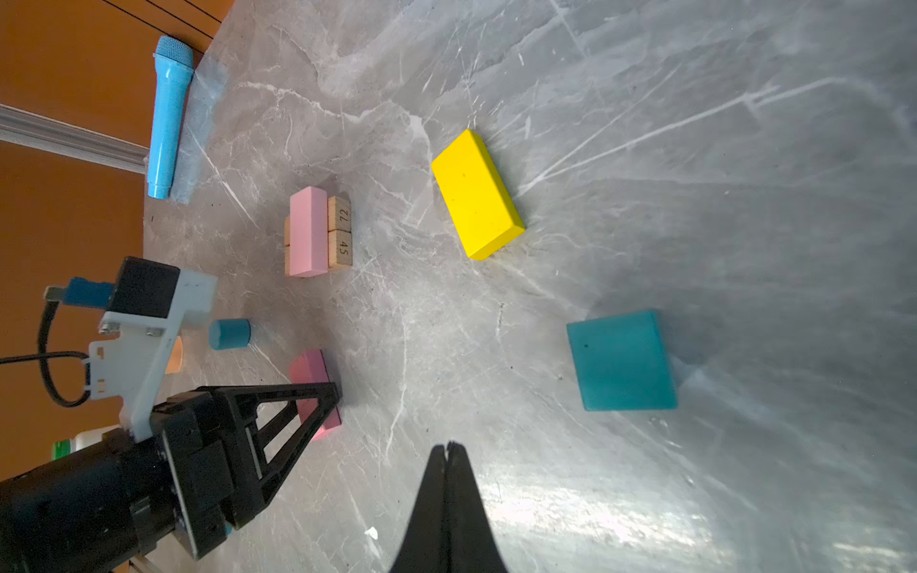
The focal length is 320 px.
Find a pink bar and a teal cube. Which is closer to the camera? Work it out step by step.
Pink bar: at (310, 201), depth: about 23.7 cm
Teal cube: at (616, 344), depth: about 11.2 cm
Compare the depths: 11.2 < 23.7
Closer to the camera: teal cube
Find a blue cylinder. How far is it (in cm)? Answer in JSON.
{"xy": [173, 54], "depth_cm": 49.2}
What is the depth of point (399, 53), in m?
0.233
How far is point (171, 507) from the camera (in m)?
0.163
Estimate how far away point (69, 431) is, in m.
0.547
